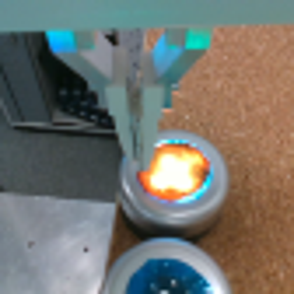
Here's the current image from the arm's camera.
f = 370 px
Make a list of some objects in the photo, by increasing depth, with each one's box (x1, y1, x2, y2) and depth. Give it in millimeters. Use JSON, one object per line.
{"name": "round silver metal container", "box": [102, 238, 231, 294], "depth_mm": 185}
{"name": "round silver metal container", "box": [119, 130, 228, 238], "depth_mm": 209}
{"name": "silver metal plate", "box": [0, 192, 116, 294], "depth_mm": 665}
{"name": "dark gray metal device", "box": [0, 32, 52, 126], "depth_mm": 1644}

